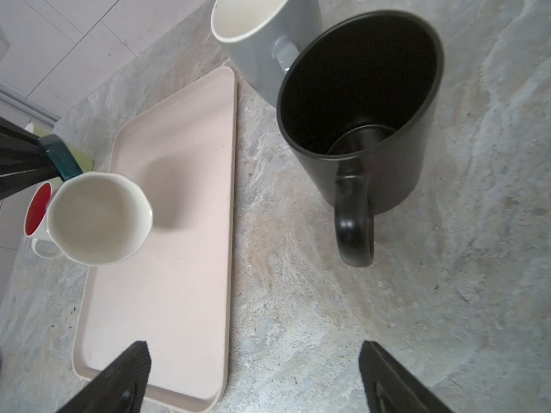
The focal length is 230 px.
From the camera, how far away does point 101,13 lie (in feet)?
1.501

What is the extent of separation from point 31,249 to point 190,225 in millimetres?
536

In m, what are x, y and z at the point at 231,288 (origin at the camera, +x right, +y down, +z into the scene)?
(-0.046, 0.081, 0.235)

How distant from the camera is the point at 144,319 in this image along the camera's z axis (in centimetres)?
27.2

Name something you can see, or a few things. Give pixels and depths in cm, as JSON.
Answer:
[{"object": "upright black mug", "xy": [363, 106], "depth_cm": 19.4}]

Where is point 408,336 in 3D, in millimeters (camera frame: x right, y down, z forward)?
(91, 84, 166)

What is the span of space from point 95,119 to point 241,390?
631mm

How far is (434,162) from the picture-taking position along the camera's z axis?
193mm

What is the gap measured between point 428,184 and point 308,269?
11.2 cm

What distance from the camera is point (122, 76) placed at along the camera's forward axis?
1.714 ft

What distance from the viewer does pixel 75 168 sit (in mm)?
228

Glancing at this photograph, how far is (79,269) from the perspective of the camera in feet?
1.246

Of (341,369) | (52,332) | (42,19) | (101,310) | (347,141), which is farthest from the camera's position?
(42,19)

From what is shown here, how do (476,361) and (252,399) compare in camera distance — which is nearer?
(476,361)

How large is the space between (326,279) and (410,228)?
0.073 m

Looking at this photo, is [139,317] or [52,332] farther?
[52,332]

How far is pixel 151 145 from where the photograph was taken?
0.374 meters

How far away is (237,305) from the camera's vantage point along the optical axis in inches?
8.95
